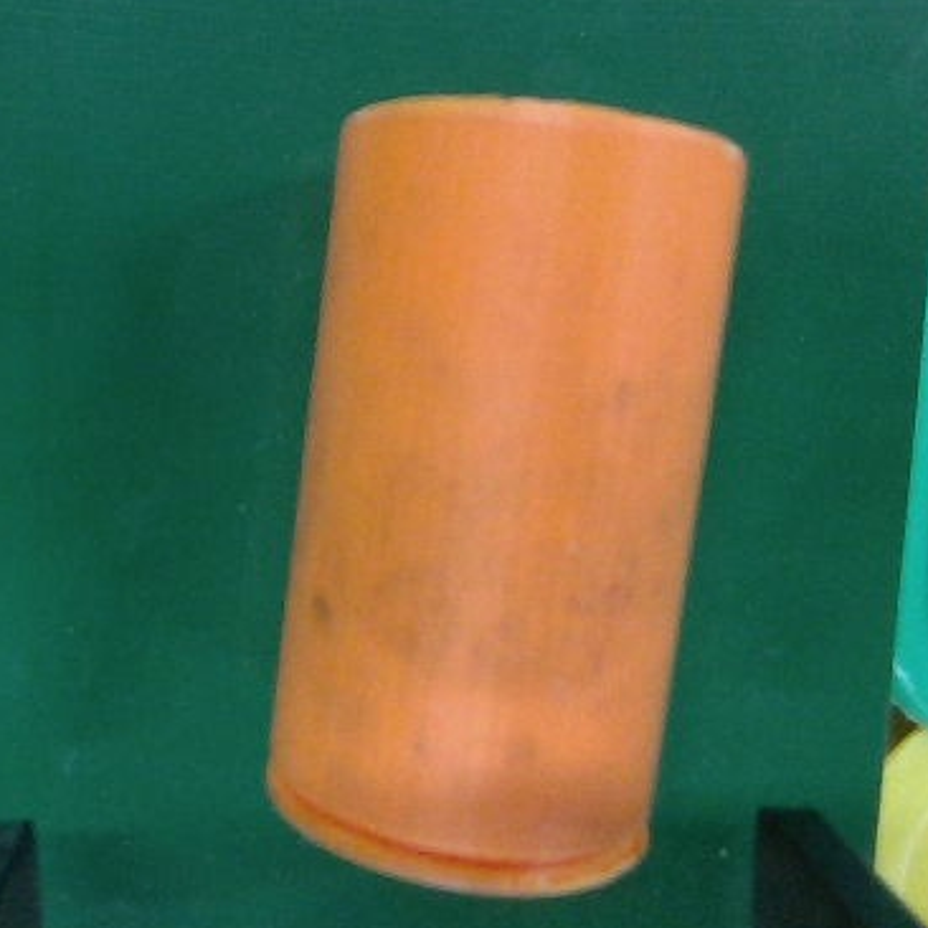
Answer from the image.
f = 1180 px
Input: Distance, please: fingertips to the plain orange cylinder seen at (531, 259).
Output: about 0.084 m
